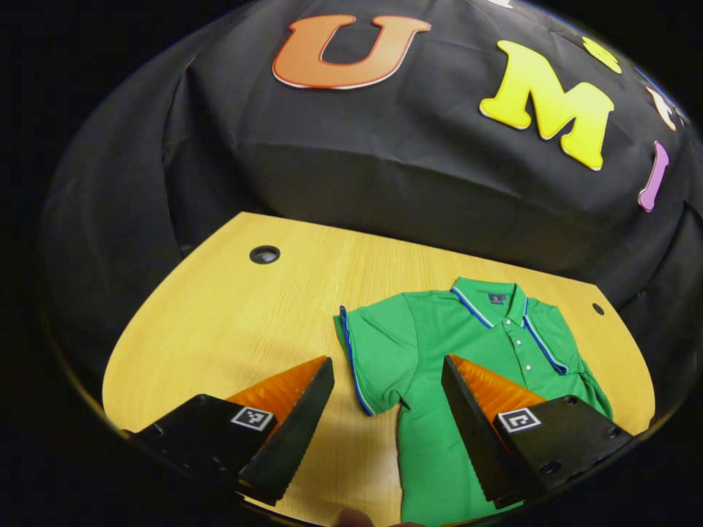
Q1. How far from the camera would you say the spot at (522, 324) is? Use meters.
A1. 0.300 meters, roughly.

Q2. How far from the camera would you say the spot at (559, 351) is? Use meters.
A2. 0.241 meters, roughly.

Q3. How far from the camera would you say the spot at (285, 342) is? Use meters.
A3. 0.243 meters, roughly.

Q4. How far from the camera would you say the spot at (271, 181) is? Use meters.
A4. 0.435 meters, roughly.

